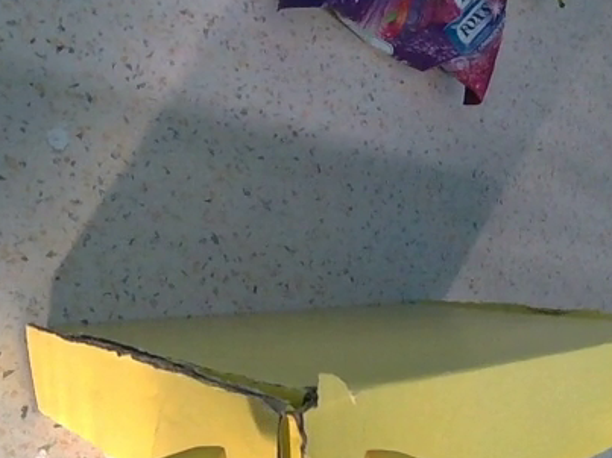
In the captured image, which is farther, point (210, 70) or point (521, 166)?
point (521, 166)

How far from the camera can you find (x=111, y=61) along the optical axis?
0.22 m

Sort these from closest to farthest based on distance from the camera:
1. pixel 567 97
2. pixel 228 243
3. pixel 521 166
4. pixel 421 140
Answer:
1. pixel 228 243
2. pixel 421 140
3. pixel 521 166
4. pixel 567 97

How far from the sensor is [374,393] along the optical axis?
0.363 ft

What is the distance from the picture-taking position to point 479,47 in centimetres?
32.8

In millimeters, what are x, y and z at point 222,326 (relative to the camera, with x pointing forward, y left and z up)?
(201, 29, -34)

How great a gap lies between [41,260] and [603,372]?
0.18 m

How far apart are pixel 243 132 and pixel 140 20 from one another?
0.199ft

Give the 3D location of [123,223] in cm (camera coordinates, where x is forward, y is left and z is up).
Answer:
(22.0, 6.8, 0.2)

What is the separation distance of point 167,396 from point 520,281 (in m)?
0.33

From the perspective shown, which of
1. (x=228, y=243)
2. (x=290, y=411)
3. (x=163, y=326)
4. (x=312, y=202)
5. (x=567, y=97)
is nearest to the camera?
(x=290, y=411)

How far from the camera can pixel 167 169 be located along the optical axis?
234 millimetres

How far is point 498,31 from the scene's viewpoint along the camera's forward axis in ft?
1.10

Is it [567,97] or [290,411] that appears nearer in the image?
[290,411]

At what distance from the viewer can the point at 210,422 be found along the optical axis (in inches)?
4.51

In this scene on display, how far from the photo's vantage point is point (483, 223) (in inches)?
14.88

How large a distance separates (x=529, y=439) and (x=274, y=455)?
0.271ft

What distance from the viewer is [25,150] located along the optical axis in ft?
0.65

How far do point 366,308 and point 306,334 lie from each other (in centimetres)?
10.1

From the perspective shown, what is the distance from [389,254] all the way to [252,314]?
0.323 ft

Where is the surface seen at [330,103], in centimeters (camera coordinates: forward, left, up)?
(29.5, -1.2, 6.1)

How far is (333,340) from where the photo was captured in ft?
0.55

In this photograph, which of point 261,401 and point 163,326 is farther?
point 163,326
